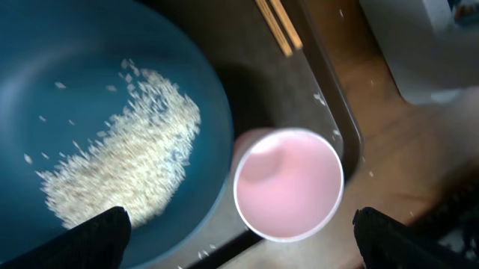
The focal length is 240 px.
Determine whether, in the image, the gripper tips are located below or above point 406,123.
below
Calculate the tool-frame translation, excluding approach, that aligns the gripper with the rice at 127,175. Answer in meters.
0.099 m to the left, 0.053 m down
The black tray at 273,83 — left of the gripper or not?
nope
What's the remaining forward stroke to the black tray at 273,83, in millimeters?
158 mm
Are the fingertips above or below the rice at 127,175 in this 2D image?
below
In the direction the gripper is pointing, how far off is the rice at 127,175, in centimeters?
10.4 cm
